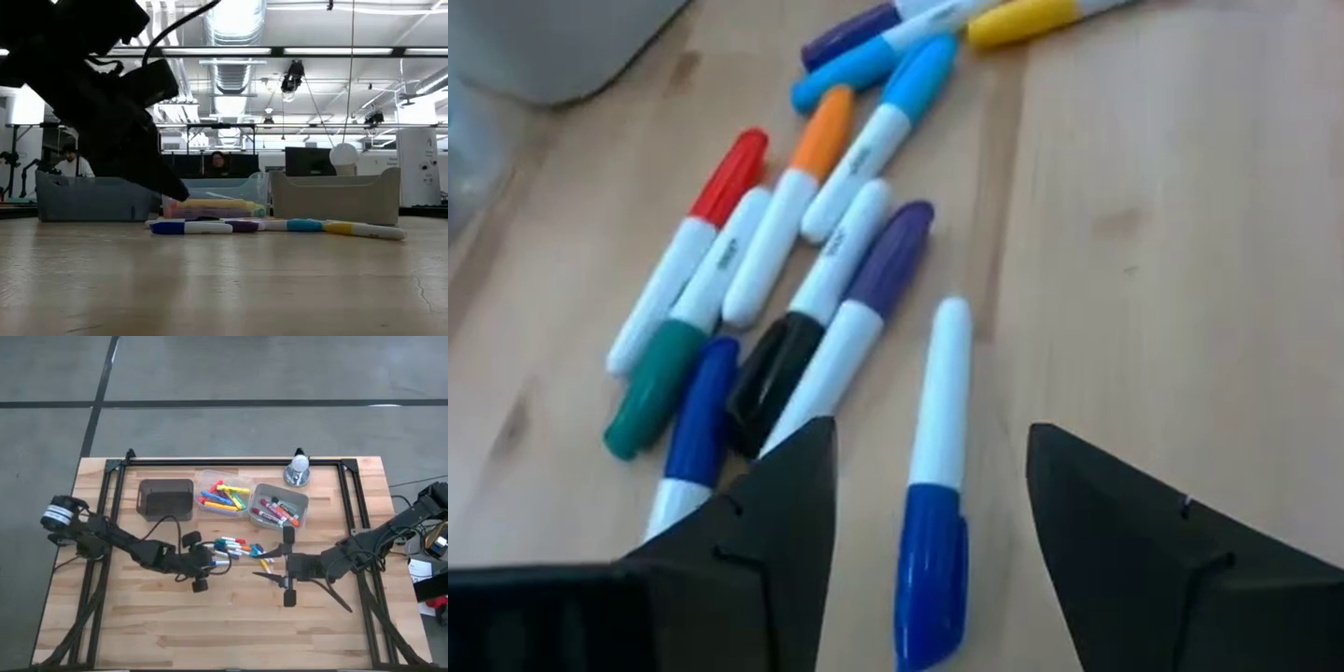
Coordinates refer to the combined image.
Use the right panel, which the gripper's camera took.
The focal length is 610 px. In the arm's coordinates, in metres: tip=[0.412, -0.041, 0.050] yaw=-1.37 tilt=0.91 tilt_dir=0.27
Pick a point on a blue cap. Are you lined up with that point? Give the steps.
Blue cap: pixel (926, 493)
Where the gripper would land, going straight down: (942, 494)
Error right in the image ≈ -0.003 m
Error up in the image ≈ 0.001 m
Image right, in the arm's axes = (cos(yaw), sin(yaw)) = (cos(-1.37), sin(-1.37)) = (0.199, -0.980)
Image up, in the arm's axes = (-sin(yaw), cos(yaw)) = (0.980, 0.199)
Move = error right × image right + error up × image up = -0.003 × (0.199, -0.980) + 0.001 × (0.980, 0.199) = (0.000, 0.003) m
Target = tip + move = (0.412, -0.041) + (0.000, 0.003) = (0.412, -0.038) m
Distance to move = √(0.000² + 0.003²) = 0.003 m
Lined up (within 0.02 m)? 0.003 < 0.02, so yes
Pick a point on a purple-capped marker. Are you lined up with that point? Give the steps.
Purple-capped marker: pixel (852, 308)
Where the gripper would land, going straight down: (942, 494)
Error right in the image ≈ -0.021 m
Error up in the image ≈ 0.048 m
Image right, in the arm's axes = (cos(yaw), sin(yaw)) = (cos(-1.37), sin(-1.37)) = (0.199, -0.980)
Image up, in the arm's axes = (-sin(yaw), cos(yaw)) = (0.980, 0.199)
Move = error right × image right + error up × image up = -0.021 × (0.199, -0.980) + 0.048 × (0.980, 0.199) = (0.043, 0.030) m
Target = tip + move = (0.412, -0.041) + (0.043, 0.030) = (0.455, -0.011) m
Distance to move = √(0.043² + 0.030²) = 0.052 m
Lined up (within 0.02 m)? 0.052 ≥ 0.02, so no
